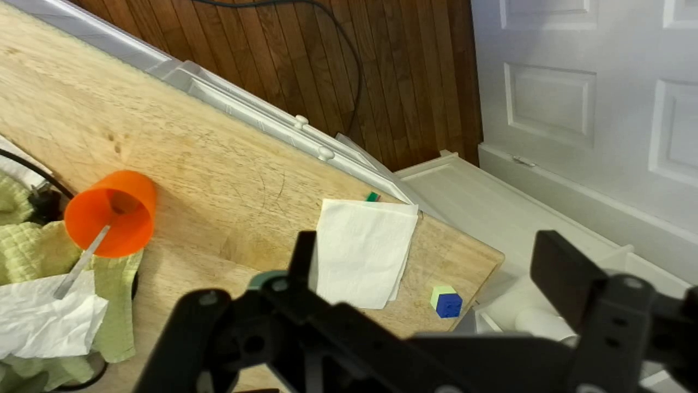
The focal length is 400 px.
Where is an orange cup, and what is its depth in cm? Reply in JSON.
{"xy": [131, 229], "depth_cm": 41.2}
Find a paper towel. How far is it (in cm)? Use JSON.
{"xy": [362, 254], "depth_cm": 57.9}
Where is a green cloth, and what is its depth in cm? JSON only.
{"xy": [118, 316], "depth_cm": 46.6}
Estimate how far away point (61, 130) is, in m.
0.420
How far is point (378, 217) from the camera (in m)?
0.562
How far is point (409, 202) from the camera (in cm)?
58.0
